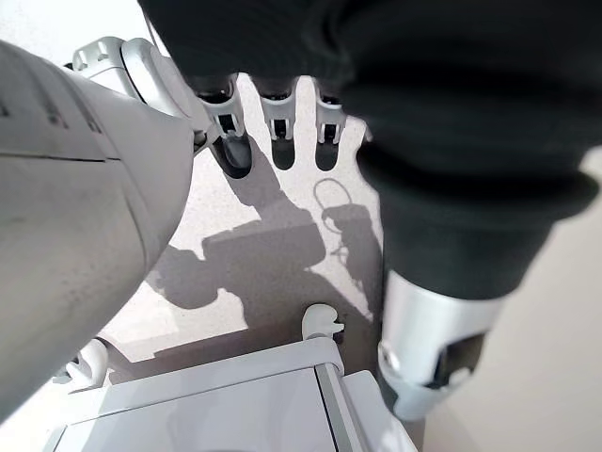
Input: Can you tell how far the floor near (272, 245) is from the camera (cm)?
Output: Roughly 70.3 cm from the viewpoint.
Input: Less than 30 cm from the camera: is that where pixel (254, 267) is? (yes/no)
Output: No
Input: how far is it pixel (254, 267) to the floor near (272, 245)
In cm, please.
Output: 7.4 cm or so.
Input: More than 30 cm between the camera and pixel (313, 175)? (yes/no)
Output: Yes
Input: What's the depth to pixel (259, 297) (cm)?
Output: Its depth is about 73.9 cm.
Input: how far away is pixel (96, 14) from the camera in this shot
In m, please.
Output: Pixel (96, 14) sits about 0.512 m away.
